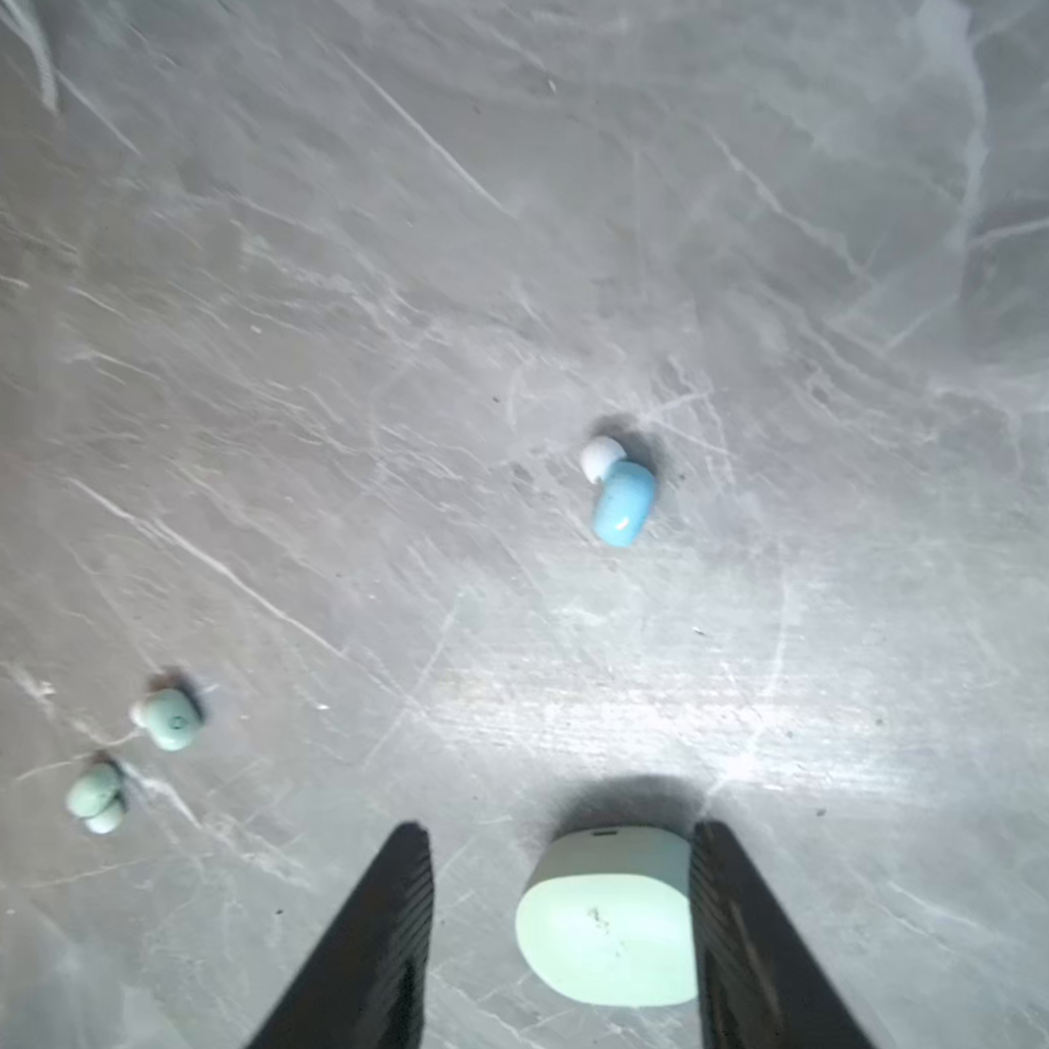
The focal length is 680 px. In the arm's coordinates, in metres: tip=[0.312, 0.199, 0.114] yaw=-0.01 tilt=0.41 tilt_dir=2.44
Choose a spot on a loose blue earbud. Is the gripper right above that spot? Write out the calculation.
Loose blue earbud: pixel (625, 504)
Where the gripper would land: (668, 582)
Error right in the picture ≈ -0.010 m
Error up in the picture ≈ 0.024 m
Picture right, in the arm's axes = (cos(yaw), sin(yaw)) = (cos(-0.01), sin(-0.01)) = (1.000, -0.010)
Picture up, in the arm's axes = (-sin(yaw), cos(yaw)) = (0.010, 1.000)
Move = error right × picture right + error up × picture up = -0.010 × (1.000, -0.010) + 0.024 × (0.010, 1.000) = (-0.010, 0.024) m
New position = tip + move = (0.312, 0.199) + (-0.010, 0.024) = (0.302, 0.223) m
Length of the move = √((-0.010)² + 0.024²) = 0.026 m
Lined up (within 0.02 m)? 0.026 ≥ 0.02, so no
